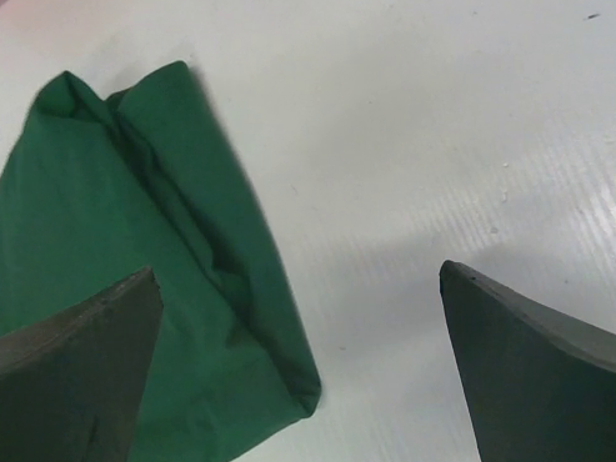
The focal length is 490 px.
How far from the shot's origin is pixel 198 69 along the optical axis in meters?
0.282

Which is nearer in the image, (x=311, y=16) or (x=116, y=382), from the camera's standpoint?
(x=116, y=382)

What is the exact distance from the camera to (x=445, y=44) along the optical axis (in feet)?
0.734

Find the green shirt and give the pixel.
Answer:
(126, 224)

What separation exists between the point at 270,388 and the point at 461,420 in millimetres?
91

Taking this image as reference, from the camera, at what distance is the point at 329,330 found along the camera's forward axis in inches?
9.58

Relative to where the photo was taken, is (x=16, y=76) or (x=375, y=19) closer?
(x=375, y=19)

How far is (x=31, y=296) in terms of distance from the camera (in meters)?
0.296

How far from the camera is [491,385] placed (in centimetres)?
11.3

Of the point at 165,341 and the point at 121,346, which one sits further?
the point at 165,341

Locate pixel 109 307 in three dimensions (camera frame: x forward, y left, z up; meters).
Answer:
(0.112, 0.046, -0.018)

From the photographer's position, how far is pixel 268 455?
25.5 cm

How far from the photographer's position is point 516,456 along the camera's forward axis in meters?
0.101

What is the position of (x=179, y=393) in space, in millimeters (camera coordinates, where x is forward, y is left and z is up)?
(258, 68, -86)

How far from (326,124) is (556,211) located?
0.374ft

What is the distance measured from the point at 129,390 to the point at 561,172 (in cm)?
18.2

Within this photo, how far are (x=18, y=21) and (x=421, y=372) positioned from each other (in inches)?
14.43

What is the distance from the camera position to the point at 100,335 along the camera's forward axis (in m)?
0.106
